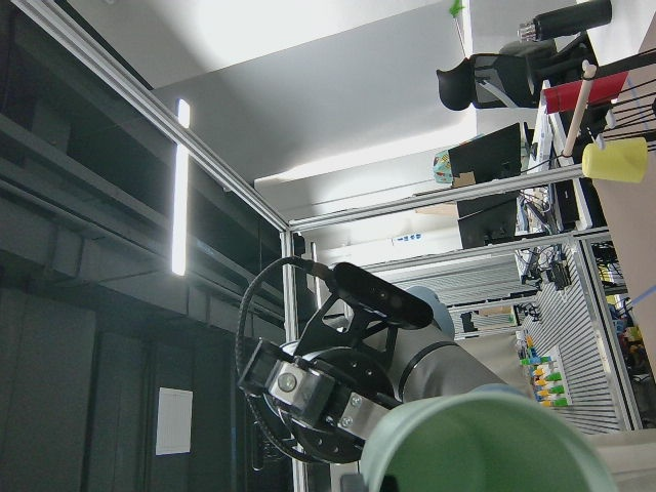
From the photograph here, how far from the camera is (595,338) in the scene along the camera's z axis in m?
1.81

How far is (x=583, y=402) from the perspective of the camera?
2.17 m

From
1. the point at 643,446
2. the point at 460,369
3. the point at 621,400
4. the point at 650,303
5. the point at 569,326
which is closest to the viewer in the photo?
the point at 460,369

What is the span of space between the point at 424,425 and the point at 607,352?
72.02 inches

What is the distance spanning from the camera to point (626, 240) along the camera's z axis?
116.9cm

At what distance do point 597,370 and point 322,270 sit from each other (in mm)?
1891

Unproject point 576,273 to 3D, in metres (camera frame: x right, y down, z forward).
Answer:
(0.991, 0.116, 1.887)

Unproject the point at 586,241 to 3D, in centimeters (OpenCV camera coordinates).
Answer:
(102.0, -1.1, 186.3)

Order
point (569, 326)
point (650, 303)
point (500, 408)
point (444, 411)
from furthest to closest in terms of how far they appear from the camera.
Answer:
point (569, 326) → point (650, 303) → point (444, 411) → point (500, 408)

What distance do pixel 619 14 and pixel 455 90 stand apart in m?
1.89

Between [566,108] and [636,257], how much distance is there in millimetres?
404

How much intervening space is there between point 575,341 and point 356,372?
7.031 ft

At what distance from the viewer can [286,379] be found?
0.818ft

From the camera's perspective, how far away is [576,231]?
1.99m

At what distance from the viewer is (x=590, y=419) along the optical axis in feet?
6.83

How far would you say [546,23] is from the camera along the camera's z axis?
129.3cm

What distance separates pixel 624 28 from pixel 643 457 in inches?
48.26

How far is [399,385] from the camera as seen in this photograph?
434 mm

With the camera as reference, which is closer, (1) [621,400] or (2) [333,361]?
(2) [333,361]

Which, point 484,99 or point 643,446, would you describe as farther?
point 484,99

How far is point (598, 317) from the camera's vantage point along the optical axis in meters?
1.77

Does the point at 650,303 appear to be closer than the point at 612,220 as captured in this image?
Yes

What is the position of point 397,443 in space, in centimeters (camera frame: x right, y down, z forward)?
(2.4, 6.8, 16.2)
